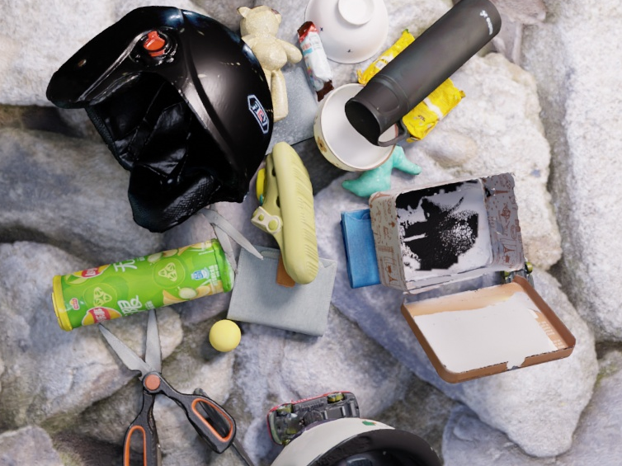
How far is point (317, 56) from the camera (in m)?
0.996
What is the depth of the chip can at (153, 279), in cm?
94.7
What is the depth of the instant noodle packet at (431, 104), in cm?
102.6
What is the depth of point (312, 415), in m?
0.952
